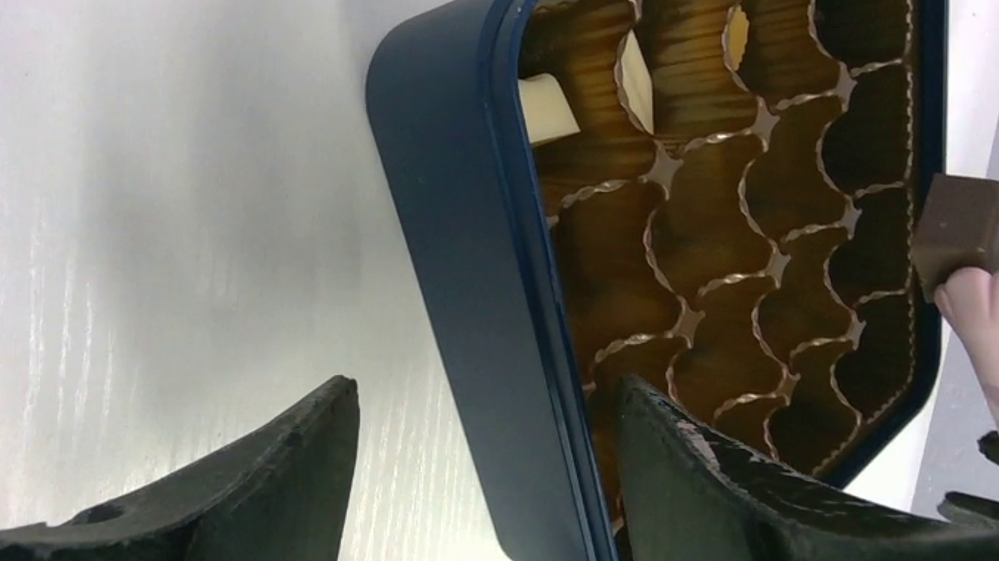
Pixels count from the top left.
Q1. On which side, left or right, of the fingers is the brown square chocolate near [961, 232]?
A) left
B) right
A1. B

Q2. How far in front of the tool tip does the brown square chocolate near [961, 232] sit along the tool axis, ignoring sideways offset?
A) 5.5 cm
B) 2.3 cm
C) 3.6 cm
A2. C

